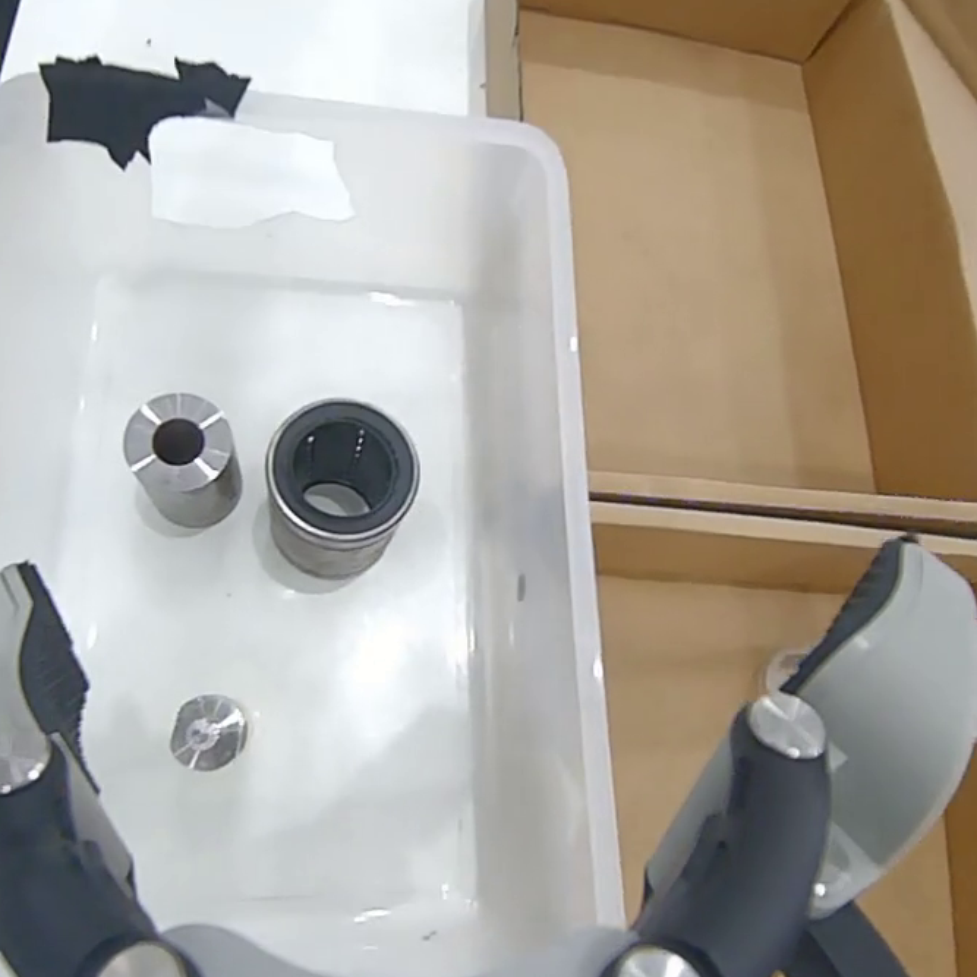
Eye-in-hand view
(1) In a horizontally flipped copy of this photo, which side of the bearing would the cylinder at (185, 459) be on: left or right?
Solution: Right
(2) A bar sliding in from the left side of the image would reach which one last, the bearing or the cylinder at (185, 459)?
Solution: The bearing
